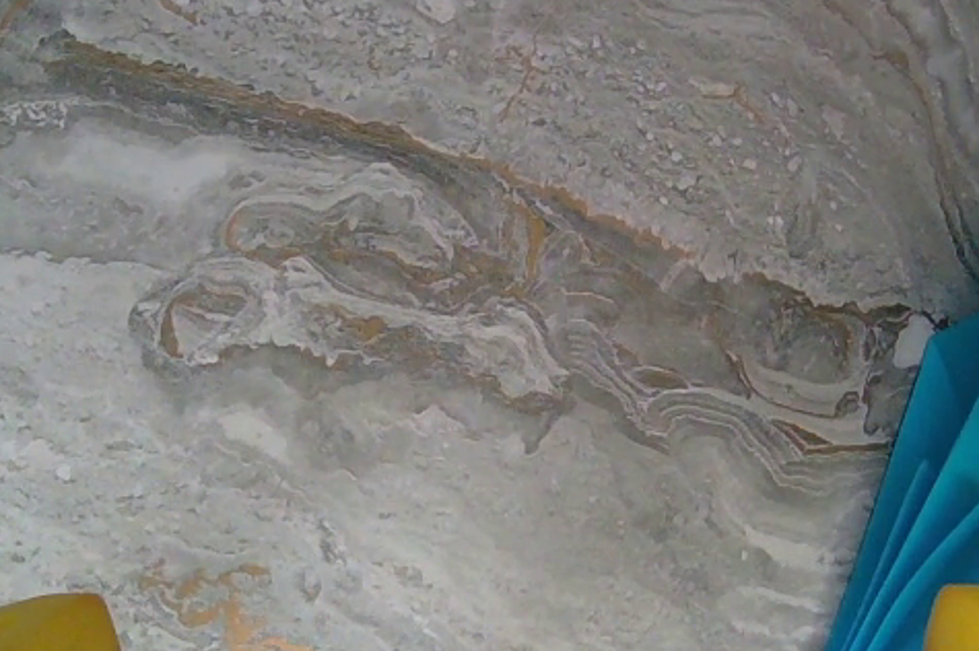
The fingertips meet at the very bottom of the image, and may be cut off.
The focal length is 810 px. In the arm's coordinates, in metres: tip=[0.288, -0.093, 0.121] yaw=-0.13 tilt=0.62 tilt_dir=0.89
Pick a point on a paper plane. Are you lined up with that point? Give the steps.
Paper plane: at (977, 505)
Spot straight below the gripper: (360, 511)
Gap right in the picture ≈ 0.178 m
Gap up in the picture ≈ -0.006 m
Picture right, in the arm's axes = (cos(yaw), sin(yaw)) = (cos(-0.13), sin(-0.13)) = (0.992, -0.130)
Picture up, in the arm's axes = (-sin(yaw), cos(yaw)) = (0.130, 0.992)
Move = gap right · picture right + gap up · picture up = 0.178 · (0.992, -0.130) + (-0.006) · (0.130, 0.992) = (0.176, -0.029) m
Goal = tip + move = (0.288, -0.093) + (0.176, -0.029) = (0.464, -0.122) m
Distance to move = √(0.176² + (-0.029)²) = 0.178 m
Lined up (within 0.02 m)? 0.178 ≥ 0.02, so no
